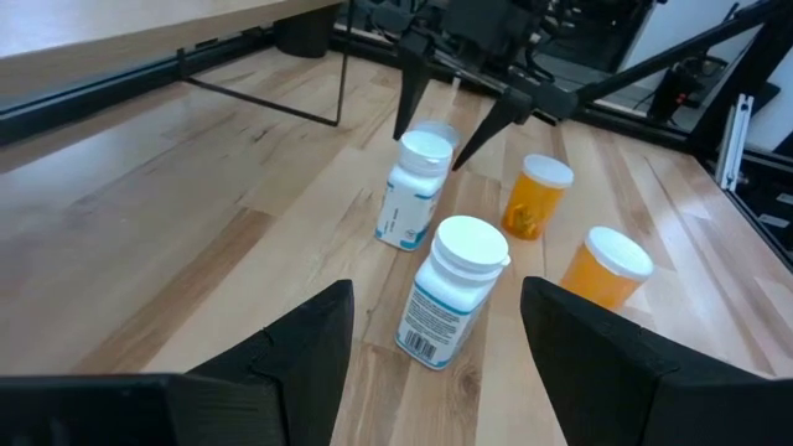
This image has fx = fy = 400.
the white cap near (615, 249) lateral position vs fingertips = Right by 129 mm
the white bottle near (464, 265) L/R of the gripper = Right
the white cap near (615, 249) along-axis distance ahead of gripper = 142 mm
depth to the white bottle near (464, 265) = 200 mm
